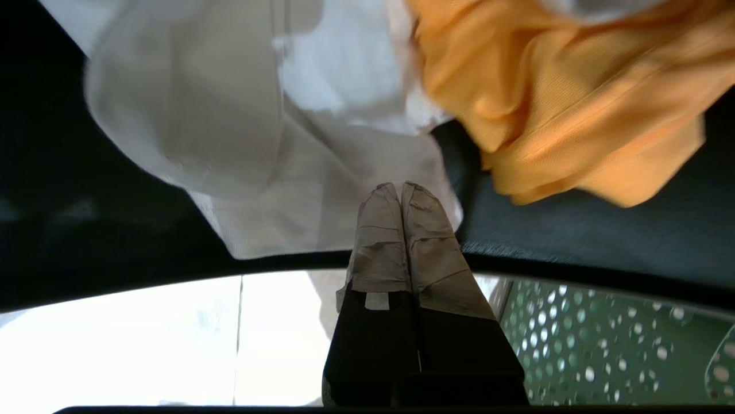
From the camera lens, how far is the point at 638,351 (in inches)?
16.43

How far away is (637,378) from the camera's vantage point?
1.359ft

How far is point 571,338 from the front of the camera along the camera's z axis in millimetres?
514

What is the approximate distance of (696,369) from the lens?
1.180ft

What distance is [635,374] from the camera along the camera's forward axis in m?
0.418

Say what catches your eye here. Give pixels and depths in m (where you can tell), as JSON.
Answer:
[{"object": "green basket", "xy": [603, 345], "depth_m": 0.465}, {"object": "white garment", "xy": [259, 144]}]
